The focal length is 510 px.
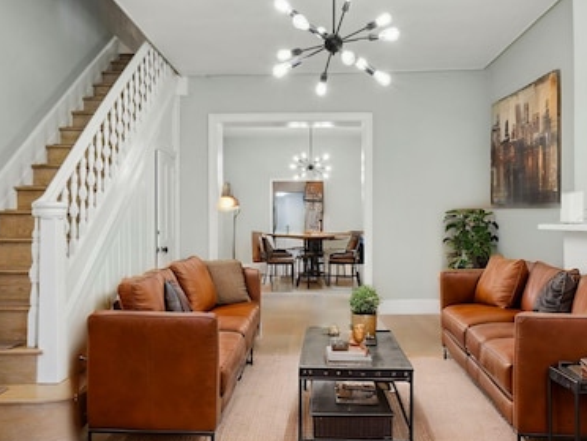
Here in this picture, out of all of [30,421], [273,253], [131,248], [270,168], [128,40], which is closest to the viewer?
[30,421]

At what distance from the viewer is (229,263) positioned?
5051 mm

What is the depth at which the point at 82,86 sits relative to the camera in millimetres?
6091

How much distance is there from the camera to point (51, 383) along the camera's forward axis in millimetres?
3272

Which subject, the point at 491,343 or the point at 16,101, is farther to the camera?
the point at 16,101

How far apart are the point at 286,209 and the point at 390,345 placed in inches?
332

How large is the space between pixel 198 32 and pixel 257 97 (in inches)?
63.0

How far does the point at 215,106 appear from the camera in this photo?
23.5 feet

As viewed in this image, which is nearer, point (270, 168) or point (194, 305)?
point (194, 305)

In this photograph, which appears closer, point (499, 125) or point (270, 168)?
point (499, 125)

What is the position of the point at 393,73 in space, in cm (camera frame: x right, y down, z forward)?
(138, -201, 692)

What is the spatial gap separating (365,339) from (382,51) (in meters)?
3.96

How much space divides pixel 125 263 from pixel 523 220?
422cm

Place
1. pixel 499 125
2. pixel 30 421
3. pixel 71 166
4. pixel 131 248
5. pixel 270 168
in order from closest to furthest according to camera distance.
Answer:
pixel 30 421 < pixel 71 166 < pixel 131 248 < pixel 499 125 < pixel 270 168

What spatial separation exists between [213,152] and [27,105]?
8.07 feet

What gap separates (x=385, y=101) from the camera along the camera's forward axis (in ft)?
22.7

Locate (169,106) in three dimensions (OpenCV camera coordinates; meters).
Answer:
(-1.58, -1.47, 6.78)

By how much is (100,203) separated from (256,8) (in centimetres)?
238

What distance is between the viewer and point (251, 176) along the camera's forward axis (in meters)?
11.7

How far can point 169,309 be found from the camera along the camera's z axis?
3.46m

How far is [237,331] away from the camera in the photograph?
384 centimetres

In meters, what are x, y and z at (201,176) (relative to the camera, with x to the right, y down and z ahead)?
(-1.24, -0.61, 7.14)

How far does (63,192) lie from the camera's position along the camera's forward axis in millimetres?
3690
